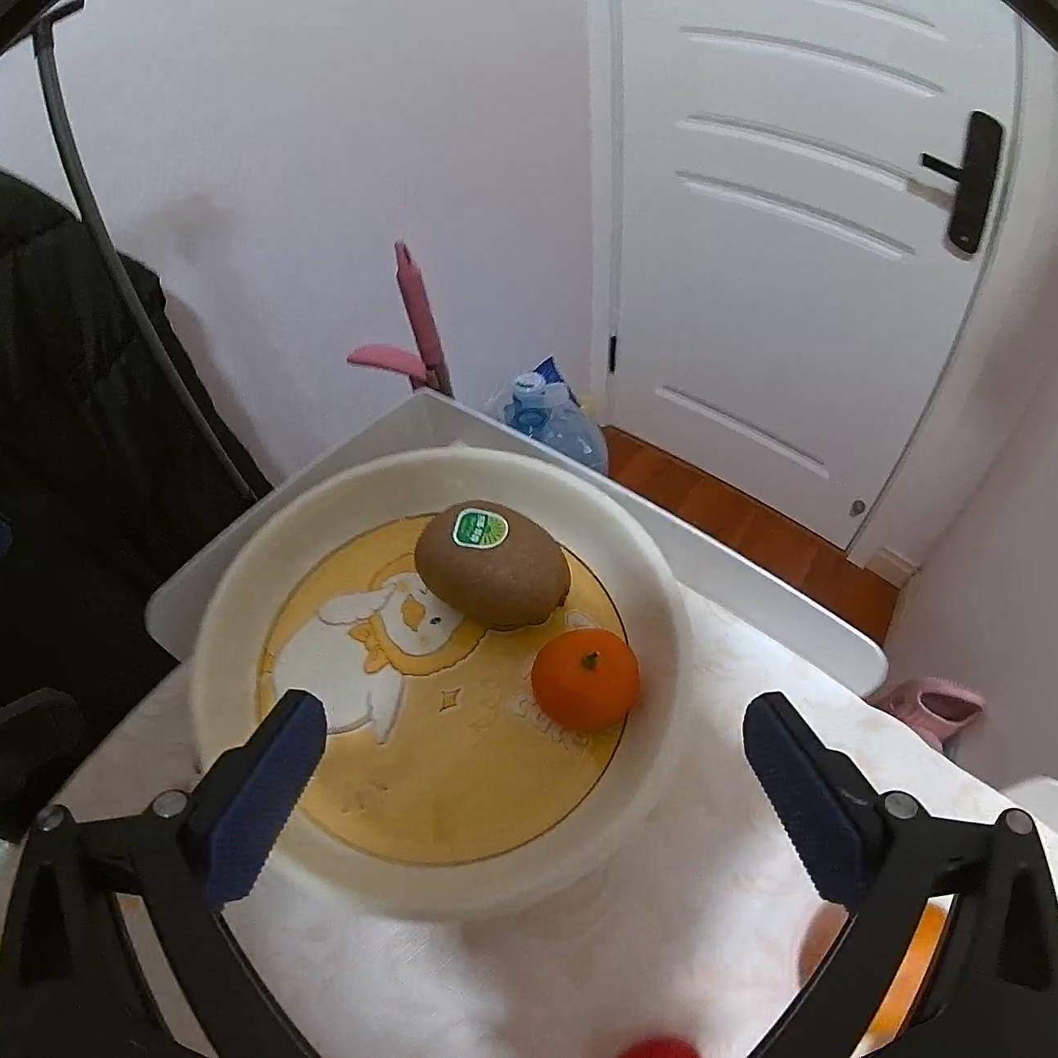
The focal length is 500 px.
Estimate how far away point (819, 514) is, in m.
1.100
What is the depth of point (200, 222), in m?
0.400
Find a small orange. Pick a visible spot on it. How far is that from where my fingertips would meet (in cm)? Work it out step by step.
Where the fingertips would meet: at (534, 693), depth ≈ 12.9 cm
Small orange: at (585, 677), depth ≈ 16.6 cm
Ahead = object depth − fingertip depth = 16.6 − 12.9 = 3.7 cm
Right of the fingertips ≈ 1.8 cm
Down from the fingertips ≈ 0.5 cm
Straight-line distance = √(ahead² + right² + down²) = √(3.7² + 1.8² + 0.5²) = 4.1 cm
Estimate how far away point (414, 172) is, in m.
0.581
